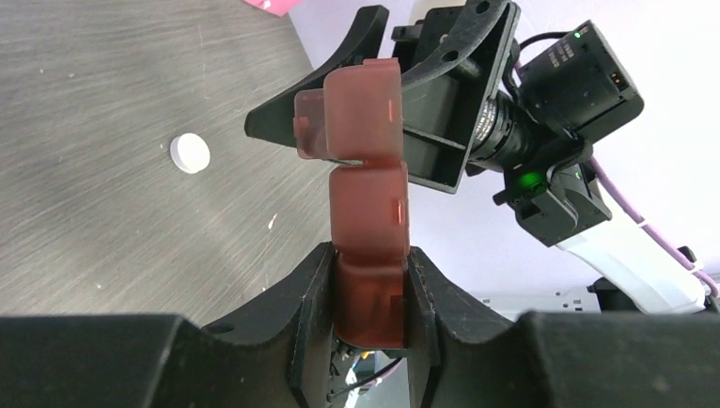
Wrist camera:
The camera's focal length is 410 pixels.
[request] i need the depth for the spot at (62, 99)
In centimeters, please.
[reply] Somewhere near 33.3 centimeters.
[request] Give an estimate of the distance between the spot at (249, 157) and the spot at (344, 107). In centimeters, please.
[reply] Roughly 42.6 centimeters.
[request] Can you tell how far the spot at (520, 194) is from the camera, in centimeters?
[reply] Maybe 30.4 centimeters.
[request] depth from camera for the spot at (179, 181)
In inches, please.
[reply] That's 16.3 inches.
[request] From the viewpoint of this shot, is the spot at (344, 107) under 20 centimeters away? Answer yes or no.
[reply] yes
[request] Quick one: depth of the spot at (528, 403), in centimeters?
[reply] I'd say 3.4 centimeters.
